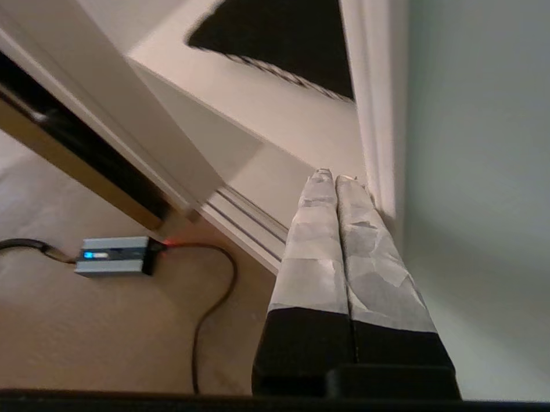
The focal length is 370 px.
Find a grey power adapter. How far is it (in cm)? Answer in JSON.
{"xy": [122, 256], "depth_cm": 103.7}
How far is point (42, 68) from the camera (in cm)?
58.0
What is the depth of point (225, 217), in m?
1.00
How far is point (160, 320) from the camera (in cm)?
98.3
